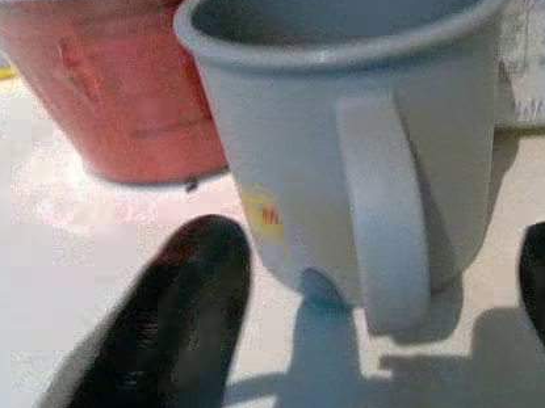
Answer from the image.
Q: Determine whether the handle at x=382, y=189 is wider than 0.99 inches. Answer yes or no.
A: No
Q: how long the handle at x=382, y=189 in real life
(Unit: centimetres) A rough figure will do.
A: Approximately 5 centimetres
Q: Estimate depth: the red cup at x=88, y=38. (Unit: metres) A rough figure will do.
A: Approximately 0.17 metres
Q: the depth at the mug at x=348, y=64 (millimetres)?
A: Approximately 101 millimetres
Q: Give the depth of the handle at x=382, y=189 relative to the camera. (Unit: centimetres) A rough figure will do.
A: Approximately 9 centimetres
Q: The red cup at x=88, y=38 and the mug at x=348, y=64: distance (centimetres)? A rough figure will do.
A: Approximately 11 centimetres
